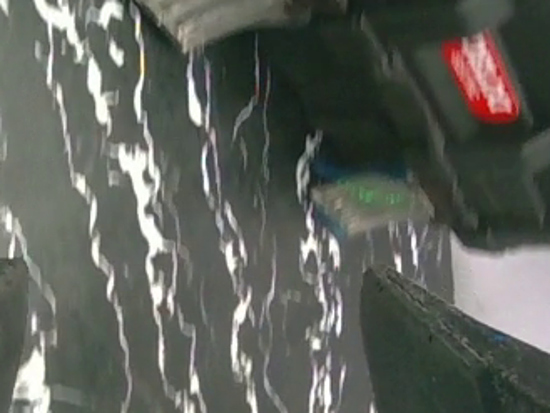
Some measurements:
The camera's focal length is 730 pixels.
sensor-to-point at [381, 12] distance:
13 inches
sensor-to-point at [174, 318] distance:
16 inches
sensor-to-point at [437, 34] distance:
13 inches
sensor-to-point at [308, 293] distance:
21 inches
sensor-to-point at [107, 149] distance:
14 inches
